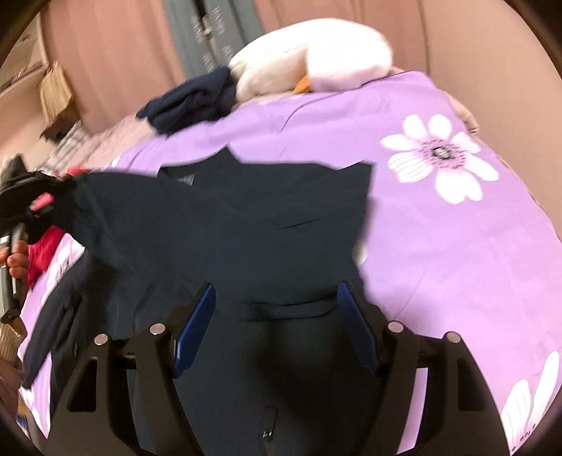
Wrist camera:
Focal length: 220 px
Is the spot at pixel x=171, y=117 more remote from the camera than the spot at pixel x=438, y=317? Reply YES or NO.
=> YES
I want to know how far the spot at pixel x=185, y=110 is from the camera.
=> Roughly 452 millimeters from the viewpoint.
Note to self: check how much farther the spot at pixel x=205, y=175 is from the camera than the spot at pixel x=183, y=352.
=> The gap is 308 millimeters.
